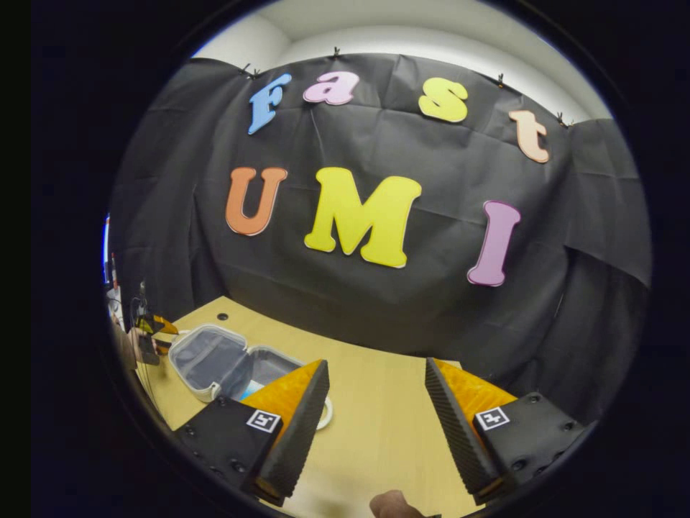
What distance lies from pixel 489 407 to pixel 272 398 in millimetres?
103

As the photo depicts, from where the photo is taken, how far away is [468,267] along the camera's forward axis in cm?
69.2

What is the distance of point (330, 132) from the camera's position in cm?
75.8

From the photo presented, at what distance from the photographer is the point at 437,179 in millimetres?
689

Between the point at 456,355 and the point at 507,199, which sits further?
the point at 456,355

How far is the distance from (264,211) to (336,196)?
30.6 cm

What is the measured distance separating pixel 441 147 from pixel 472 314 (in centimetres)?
67.7

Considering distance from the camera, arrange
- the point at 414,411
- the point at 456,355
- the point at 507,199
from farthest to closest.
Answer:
the point at 456,355
the point at 507,199
the point at 414,411

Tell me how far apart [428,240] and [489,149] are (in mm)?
453

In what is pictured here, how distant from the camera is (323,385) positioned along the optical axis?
12.3cm

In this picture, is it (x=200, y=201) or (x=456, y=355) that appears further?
(x=200, y=201)

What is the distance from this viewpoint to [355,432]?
43.1 centimetres

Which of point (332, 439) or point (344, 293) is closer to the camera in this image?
point (332, 439)

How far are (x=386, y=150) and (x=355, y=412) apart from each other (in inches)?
36.13

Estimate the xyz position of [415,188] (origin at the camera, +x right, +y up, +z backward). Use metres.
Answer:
(0.220, 0.261, -0.707)

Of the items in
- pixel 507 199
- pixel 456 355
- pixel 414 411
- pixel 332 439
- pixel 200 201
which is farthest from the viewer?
pixel 200 201

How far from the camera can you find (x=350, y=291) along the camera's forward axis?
0.808 meters

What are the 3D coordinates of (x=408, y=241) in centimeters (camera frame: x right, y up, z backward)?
(20.1, 6.7, -73.2)

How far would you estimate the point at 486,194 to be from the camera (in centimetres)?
65.5

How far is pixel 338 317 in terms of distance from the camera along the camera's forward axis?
0.855 metres

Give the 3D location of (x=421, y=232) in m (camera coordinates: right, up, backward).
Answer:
(0.240, 0.099, -0.717)

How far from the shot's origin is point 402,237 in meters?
0.735

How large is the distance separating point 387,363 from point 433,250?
476 mm
